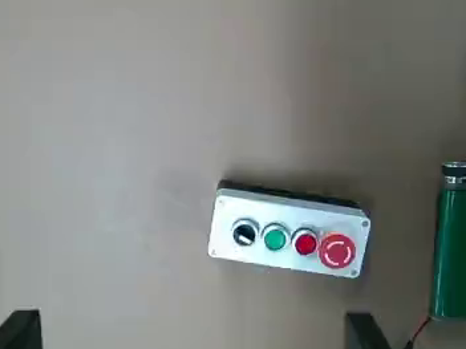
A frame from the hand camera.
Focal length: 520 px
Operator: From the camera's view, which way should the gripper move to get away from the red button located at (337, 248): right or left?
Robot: Left
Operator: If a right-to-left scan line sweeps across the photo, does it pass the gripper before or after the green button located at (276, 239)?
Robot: After
